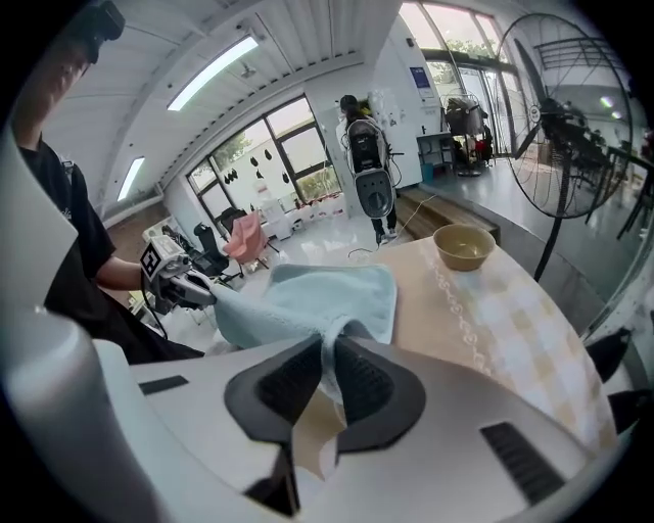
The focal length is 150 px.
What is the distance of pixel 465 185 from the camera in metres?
1.649

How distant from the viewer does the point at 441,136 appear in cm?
198.4

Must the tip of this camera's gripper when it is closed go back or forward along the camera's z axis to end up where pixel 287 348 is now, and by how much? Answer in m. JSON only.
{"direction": "back", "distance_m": 0.023}

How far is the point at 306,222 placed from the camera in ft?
10.563

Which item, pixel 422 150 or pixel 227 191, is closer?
pixel 422 150

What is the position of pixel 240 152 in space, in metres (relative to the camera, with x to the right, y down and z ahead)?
(-2.023, -2.424, 2.779)

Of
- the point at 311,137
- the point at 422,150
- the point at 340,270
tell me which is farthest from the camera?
the point at 311,137

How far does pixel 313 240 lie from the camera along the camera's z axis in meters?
2.628

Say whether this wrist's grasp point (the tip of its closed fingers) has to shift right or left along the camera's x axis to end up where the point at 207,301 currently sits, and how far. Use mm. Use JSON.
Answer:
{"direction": "left", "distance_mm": 236}

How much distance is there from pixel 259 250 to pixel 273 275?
233.2cm

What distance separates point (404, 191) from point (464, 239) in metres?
2.616

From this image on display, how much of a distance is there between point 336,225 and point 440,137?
2614 millimetres

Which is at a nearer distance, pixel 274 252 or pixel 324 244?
pixel 324 244

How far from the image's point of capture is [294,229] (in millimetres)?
3333

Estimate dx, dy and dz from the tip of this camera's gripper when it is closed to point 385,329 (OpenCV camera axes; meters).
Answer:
(0.088, 0.049, 0.100)

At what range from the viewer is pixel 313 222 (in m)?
3.178

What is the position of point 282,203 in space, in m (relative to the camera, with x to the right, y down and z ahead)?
(-1.111, -1.308, 3.395)

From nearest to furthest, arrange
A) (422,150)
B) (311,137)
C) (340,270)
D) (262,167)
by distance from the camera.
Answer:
(340,270), (422,150), (311,137), (262,167)

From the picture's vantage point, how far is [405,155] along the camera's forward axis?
6.938 feet

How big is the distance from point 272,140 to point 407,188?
2879 mm

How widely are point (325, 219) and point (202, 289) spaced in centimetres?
293.1

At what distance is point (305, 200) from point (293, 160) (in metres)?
0.905

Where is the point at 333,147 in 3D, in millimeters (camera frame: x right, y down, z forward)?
(58, -1843, 2202)

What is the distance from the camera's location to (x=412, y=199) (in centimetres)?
200.4

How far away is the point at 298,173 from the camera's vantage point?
3.041m

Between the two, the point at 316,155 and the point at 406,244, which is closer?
the point at 406,244

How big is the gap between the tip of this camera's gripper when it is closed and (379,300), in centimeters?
17.1
